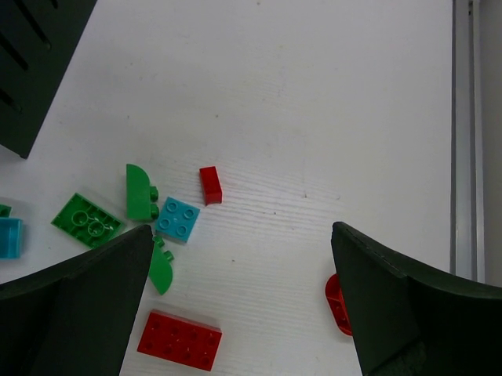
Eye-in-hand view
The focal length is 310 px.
Say the green plate seen at [86, 219] is blown rightward. Does it drift toward the edge or the middle of the image?
=> the middle
Rotate this image 180 degrees: would the teal square then appear lower than the long red brick seen at [179, 340]?
=> yes
